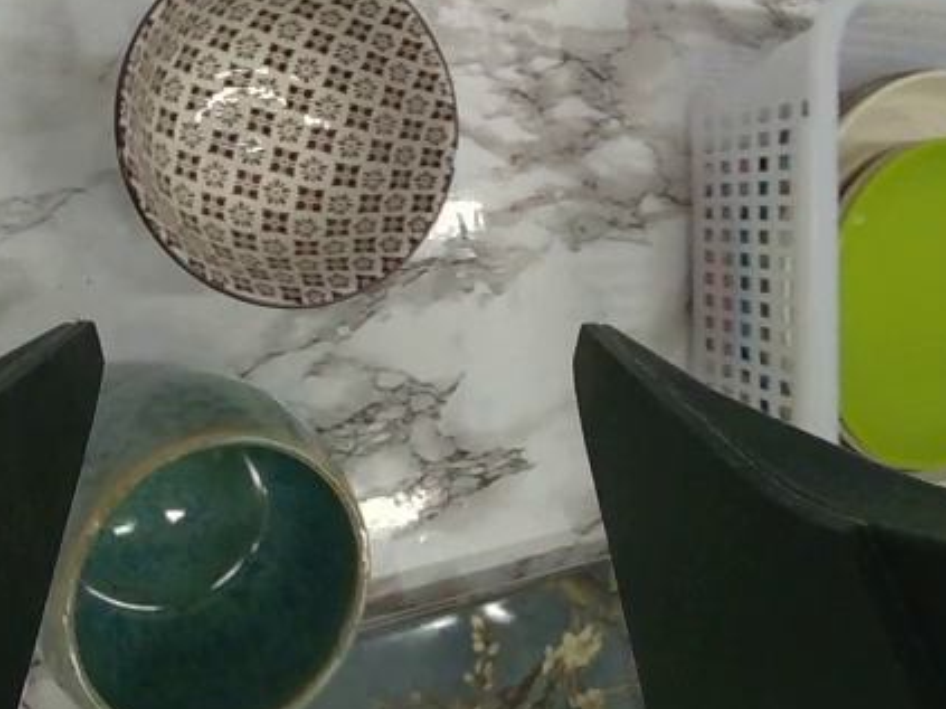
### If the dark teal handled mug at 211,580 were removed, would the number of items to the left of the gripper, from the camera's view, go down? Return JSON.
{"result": "yes"}

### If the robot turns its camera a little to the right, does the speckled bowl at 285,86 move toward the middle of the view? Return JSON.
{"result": "no"}

